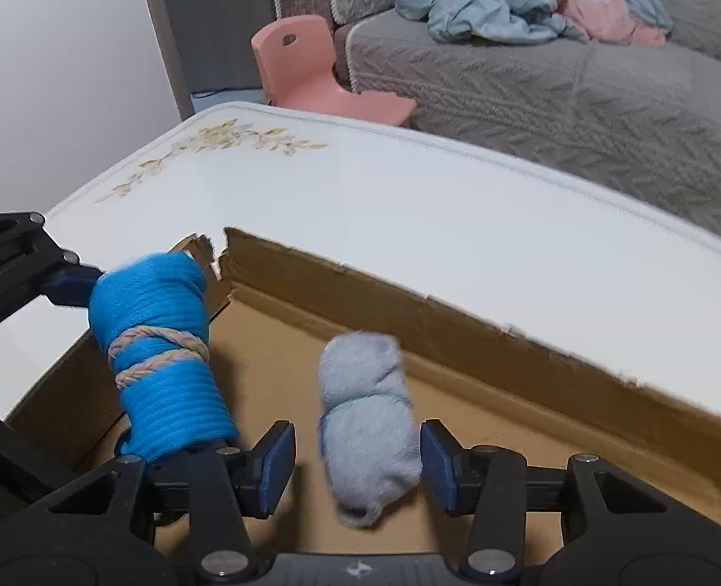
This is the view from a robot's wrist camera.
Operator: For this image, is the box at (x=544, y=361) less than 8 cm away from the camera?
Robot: no
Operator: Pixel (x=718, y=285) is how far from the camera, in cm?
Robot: 23.5
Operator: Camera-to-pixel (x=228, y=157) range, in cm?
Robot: 40.5
